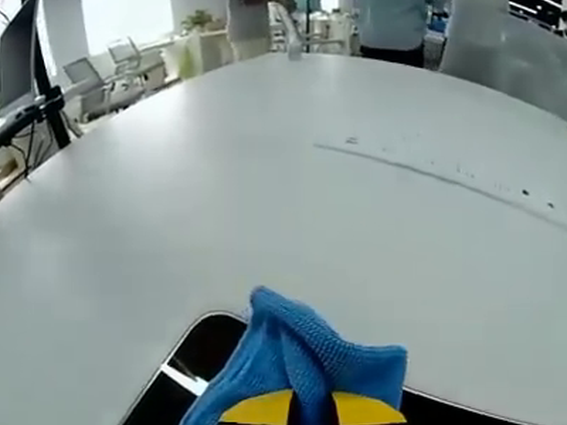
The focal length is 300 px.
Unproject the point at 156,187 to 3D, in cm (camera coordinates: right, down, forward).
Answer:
(-12.4, -2.7, 27.4)

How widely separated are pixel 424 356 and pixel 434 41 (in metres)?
2.541

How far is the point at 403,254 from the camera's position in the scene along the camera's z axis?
0.186 m

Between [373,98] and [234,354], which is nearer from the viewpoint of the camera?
[234,354]

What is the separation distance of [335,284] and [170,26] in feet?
17.464

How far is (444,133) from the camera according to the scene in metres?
0.340

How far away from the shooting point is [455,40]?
2.210 ft

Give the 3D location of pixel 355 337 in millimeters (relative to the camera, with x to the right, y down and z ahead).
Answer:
(38, 65, 143)

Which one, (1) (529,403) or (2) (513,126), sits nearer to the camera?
(1) (529,403)

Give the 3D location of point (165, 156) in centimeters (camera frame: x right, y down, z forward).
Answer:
(-13.8, -6.9, 32.8)

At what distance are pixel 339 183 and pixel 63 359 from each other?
0.253 meters

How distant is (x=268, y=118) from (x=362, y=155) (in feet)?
0.500

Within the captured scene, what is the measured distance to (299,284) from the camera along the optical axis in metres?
0.174

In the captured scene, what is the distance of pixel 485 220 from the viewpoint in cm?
20.8

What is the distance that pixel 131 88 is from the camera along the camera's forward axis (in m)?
2.878

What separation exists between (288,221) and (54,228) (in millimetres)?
247

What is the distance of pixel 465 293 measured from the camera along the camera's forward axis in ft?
0.512

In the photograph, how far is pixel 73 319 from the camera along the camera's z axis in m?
0.161

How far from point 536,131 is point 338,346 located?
1.896 feet

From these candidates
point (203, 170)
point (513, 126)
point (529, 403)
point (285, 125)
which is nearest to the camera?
point (529, 403)

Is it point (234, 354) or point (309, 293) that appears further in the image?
point (309, 293)

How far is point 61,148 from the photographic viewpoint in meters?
0.583

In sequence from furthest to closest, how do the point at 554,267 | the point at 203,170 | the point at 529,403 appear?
the point at 203,170
the point at 554,267
the point at 529,403
